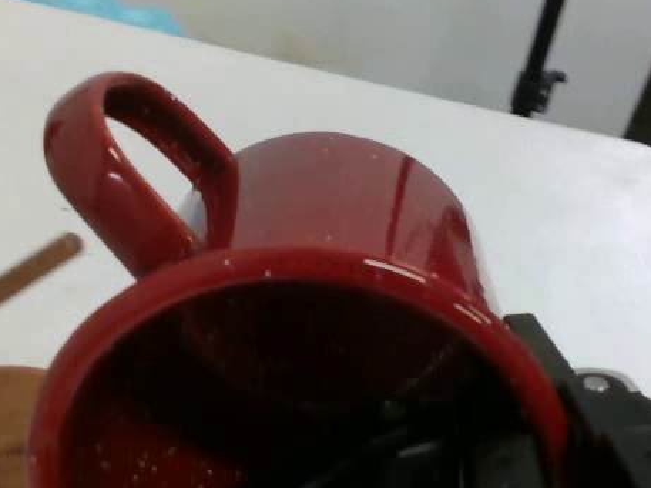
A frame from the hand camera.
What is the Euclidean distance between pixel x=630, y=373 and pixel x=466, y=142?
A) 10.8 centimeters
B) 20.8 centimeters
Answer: B) 20.8 centimeters
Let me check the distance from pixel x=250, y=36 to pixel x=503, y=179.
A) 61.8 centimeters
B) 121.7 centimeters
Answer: A) 61.8 centimeters
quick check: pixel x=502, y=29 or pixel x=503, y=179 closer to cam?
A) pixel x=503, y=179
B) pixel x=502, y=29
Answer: A) pixel x=503, y=179
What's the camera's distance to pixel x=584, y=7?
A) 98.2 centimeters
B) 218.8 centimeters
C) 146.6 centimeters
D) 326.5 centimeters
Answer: A) 98.2 centimeters
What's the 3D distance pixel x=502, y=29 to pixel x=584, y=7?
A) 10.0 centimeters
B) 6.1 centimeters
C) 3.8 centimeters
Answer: A) 10.0 centimeters
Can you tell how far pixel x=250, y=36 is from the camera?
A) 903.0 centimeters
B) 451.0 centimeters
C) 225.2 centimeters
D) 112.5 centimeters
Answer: D) 112.5 centimeters
